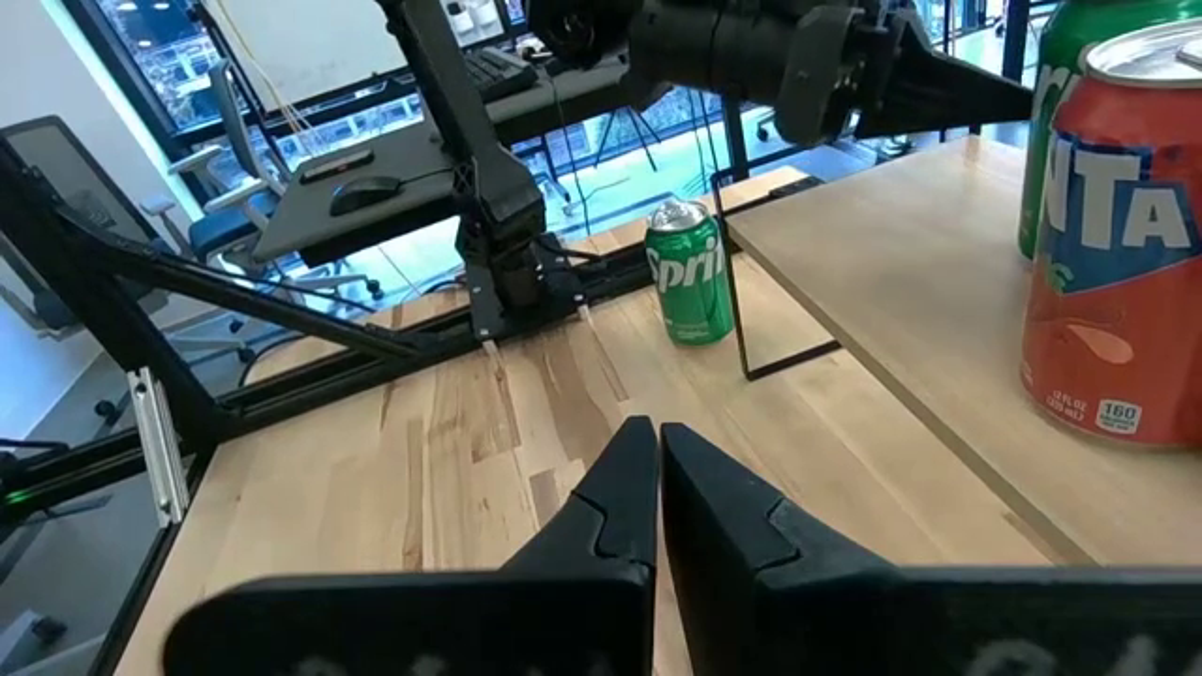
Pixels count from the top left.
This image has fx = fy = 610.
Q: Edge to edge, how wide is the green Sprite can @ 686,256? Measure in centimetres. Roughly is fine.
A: Around 6 cm.
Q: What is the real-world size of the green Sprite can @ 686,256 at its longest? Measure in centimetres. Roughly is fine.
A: Around 13 cm.
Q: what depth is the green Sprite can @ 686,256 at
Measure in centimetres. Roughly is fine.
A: Around 50 cm.
